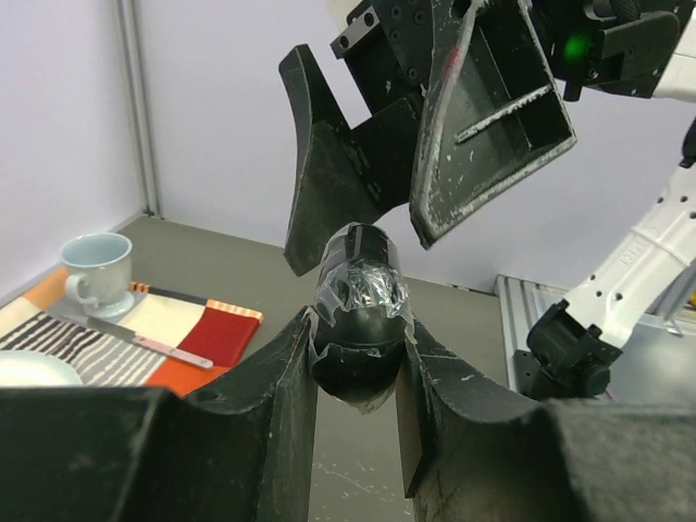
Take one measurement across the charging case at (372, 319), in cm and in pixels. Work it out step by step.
Real size ≈ 2.4 cm
Opposite edges: (313, 307), (406, 327)
Apparent size = √((406 - 313)² + (327 - 307)²) = 95 px
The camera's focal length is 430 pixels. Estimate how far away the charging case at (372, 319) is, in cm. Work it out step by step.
Distance = focal length · real size / apparent size = 430 · 2.4 / 95 = 10.9 cm
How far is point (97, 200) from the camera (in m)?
0.764
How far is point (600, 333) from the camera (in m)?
0.445
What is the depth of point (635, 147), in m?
0.658
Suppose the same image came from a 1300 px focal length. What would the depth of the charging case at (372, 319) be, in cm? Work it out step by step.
Distance = focal length · real size / apparent size = 1300 · 2.4 / 95 = 32.8 cm
